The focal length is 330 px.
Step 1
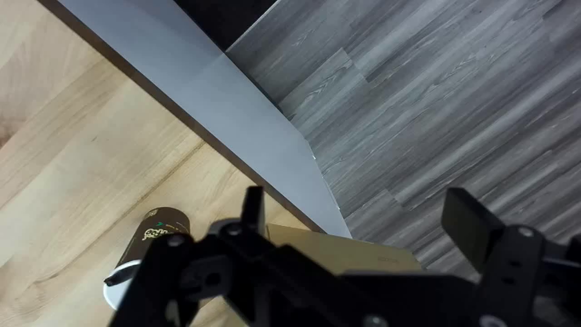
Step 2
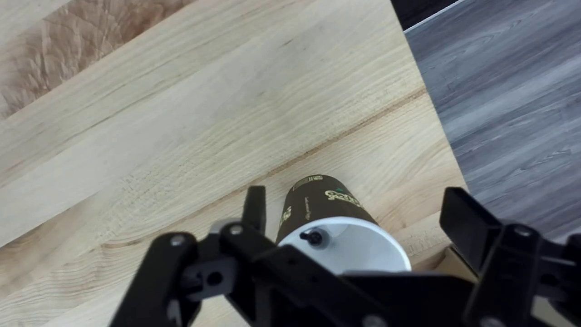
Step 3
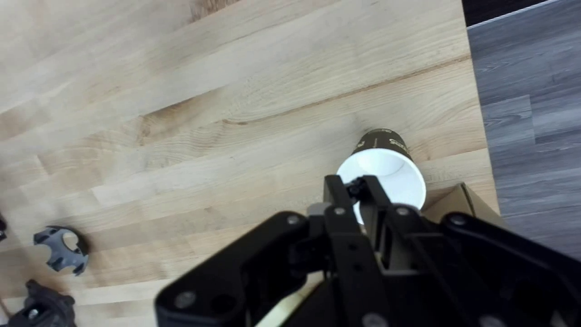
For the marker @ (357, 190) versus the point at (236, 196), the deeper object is the point at (236, 196).
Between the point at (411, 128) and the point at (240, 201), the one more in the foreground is the point at (411, 128).
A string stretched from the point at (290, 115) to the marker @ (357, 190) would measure 0.288 metres.
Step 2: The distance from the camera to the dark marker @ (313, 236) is 0.281 metres.
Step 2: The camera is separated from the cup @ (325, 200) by 0.222 metres.
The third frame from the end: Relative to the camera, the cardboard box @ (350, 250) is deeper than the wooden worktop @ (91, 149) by 0.086 metres.
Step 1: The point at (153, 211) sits 0.422 metres from the camera.
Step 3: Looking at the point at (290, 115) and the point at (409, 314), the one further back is the point at (290, 115).
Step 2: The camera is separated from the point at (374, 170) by 0.292 metres.
